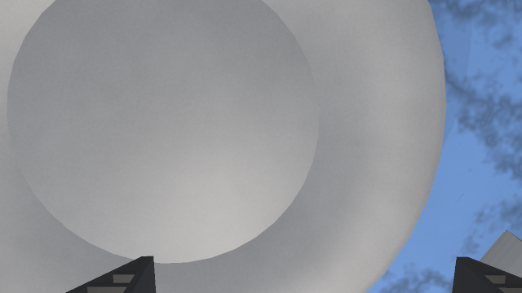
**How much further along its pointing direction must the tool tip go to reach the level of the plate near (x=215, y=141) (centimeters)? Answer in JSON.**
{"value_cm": 6.2}

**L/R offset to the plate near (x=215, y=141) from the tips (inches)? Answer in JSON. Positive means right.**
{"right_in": -1.1}

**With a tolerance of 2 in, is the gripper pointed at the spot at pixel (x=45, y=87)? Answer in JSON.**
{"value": false}

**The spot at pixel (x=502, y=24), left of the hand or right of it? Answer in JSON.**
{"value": "right"}

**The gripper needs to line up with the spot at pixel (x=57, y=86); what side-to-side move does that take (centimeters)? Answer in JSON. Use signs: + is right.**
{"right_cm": -8.5}

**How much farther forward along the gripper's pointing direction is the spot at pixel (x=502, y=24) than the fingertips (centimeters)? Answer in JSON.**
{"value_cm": 7.4}

